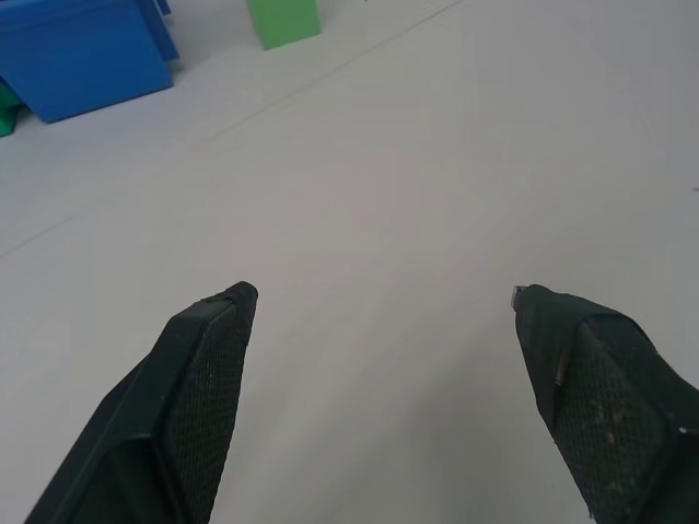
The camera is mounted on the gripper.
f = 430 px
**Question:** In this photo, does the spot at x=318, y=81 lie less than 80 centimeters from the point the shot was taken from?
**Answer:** yes

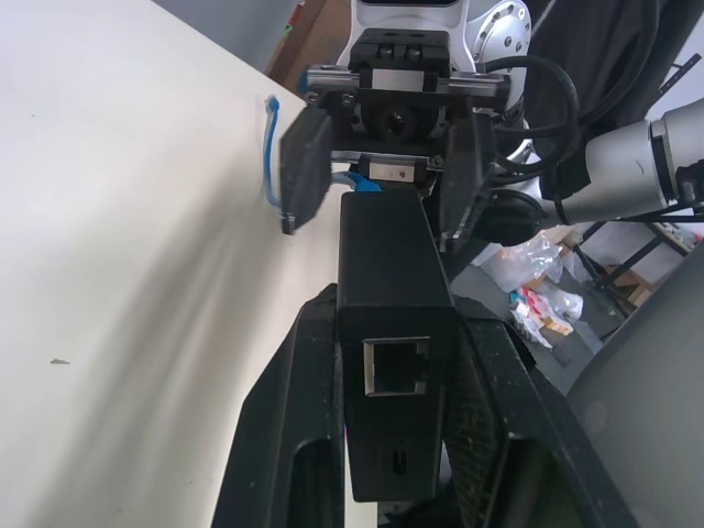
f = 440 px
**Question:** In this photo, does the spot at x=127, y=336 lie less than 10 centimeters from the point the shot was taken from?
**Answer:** no

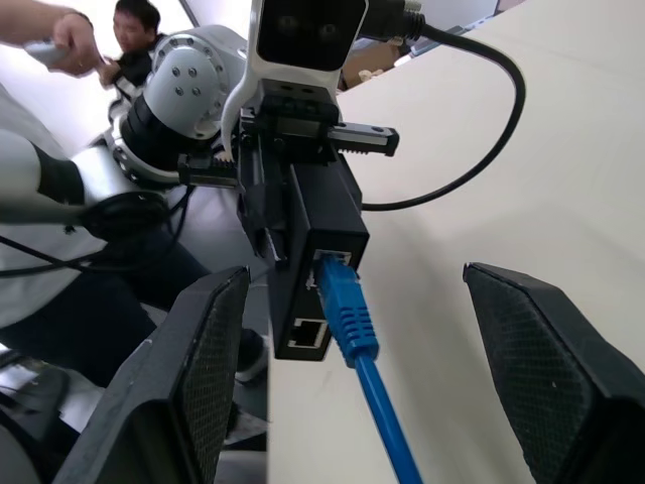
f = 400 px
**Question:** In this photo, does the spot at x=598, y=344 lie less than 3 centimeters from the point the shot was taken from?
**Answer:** no

